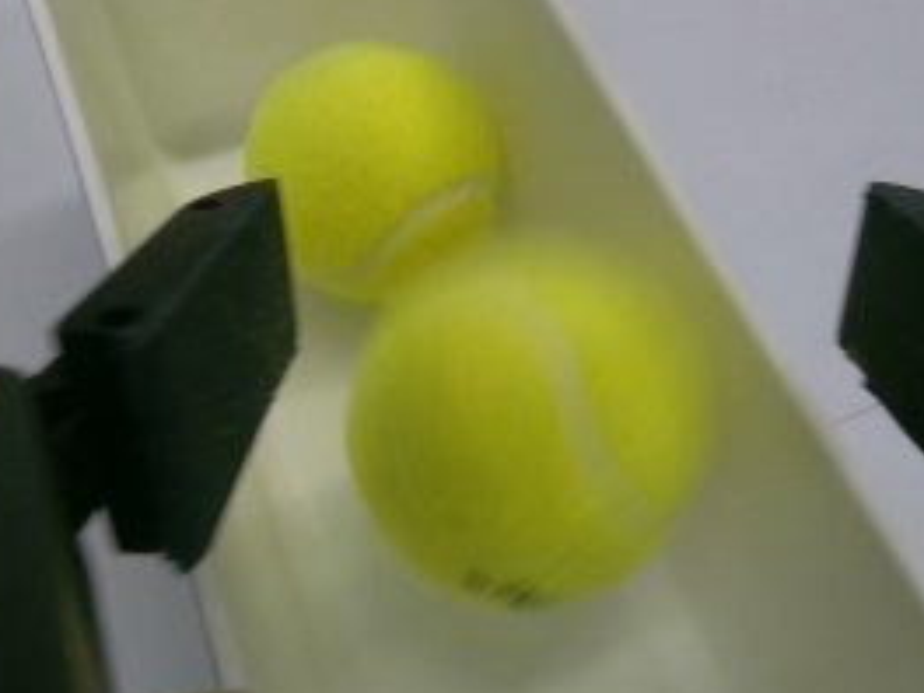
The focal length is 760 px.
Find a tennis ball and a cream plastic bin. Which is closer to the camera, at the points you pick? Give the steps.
Tennis ball: at (376, 145), depth ≈ 17.2 cm
Cream plastic bin: at (771, 617), depth ≈ 15.1 cm
Depths: 15.1 < 17.2
Answer: cream plastic bin
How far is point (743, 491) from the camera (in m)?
0.146
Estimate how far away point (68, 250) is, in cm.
22.2
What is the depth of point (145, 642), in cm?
18.4
